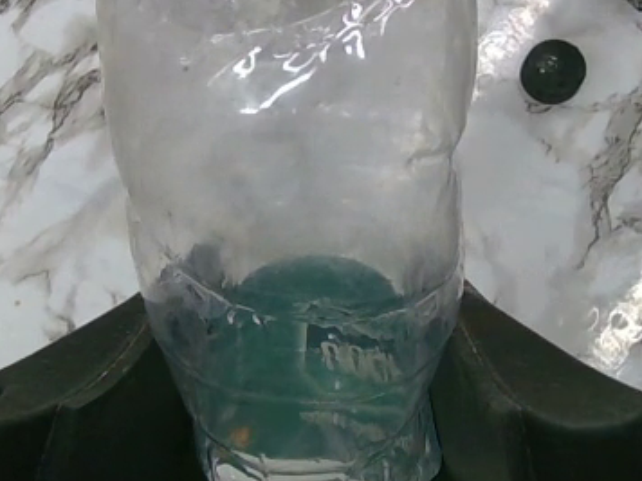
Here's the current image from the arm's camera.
Measured from the camera, the black loose cap seen at (550, 69) is 12.9 in away.
The spot at (637, 283) has a depth from the camera of 12.7 in.
As the crow flies, the black loose cap seen at (550, 69) to the spot at (69, 298) is 10.0 in.
The spot at (100, 231) lies at a distance from the spot at (549, 278) of about 8.5 in.
In terms of distance to the camera, between the spot at (69, 298) and the spot at (155, 388) the larger belongs to the spot at (69, 298).
